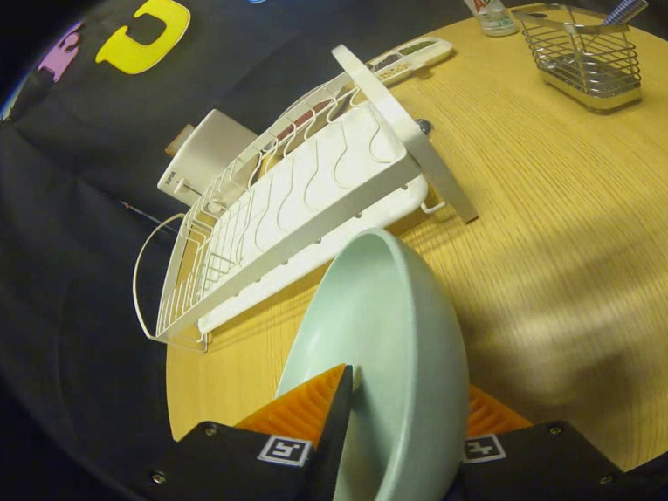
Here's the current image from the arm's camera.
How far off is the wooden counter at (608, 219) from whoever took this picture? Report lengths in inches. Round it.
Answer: 4 inches
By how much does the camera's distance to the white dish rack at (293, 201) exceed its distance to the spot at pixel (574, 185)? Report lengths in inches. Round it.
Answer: 9 inches
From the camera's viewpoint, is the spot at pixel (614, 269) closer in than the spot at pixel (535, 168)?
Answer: yes
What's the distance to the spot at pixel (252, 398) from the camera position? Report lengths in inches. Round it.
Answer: 10 inches
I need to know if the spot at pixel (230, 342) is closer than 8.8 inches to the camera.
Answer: no
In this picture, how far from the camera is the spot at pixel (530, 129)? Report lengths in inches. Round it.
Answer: 7 inches
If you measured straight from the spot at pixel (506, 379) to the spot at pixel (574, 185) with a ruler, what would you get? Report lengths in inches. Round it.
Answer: 6 inches
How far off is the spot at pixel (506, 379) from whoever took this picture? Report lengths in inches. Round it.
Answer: 4 inches
